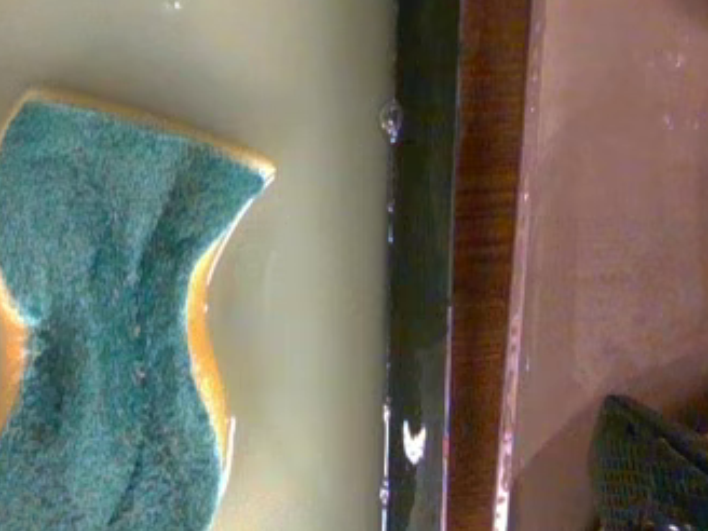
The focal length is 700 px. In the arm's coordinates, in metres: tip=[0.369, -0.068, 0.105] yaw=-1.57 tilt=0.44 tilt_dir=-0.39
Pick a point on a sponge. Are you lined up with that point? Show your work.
Sponge: at (115, 193)
Going straight down, the gripper lands at: (193, 304)
Error right in the picture ≈ -0.019 m
Error up in the picture ≈ 0.029 m
Picture right, in the arm's axes = (cos(yaw), sin(yaw)) = (cos(-1.57), sin(-1.57)) = (0.001, -1.000)
Picture up, in the arm's axes = (-sin(yaw), cos(yaw)) = (1.000, 0.001)
Move = error right · picture right + error up · picture up = -0.019 · (0.001, -1.000) + 0.029 · (1.000, 0.001) = (0.029, 0.019) m
Target = tip + move = (0.369, -0.068) + (0.029, 0.019) = (0.398, -0.049) m
Length of the move = √(0.029² + 0.019²) = 0.035 m
Lined up (within 0.02 m)? 0.035 ≥ 0.02, so no
